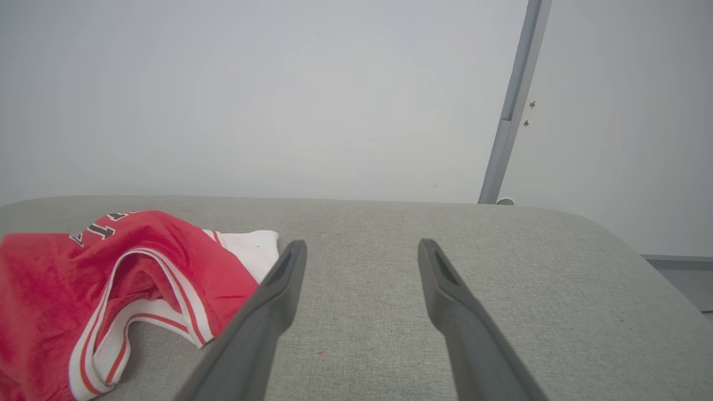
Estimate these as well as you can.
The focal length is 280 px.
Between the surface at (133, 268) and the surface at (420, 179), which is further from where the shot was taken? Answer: The surface at (420, 179)
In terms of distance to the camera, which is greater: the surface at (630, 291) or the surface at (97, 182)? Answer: The surface at (97, 182)
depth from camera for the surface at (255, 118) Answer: 55.3 cm
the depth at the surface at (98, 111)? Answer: 56.0 cm
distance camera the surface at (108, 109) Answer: 55.6 cm
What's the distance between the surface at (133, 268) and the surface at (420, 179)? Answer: 50.2 cm
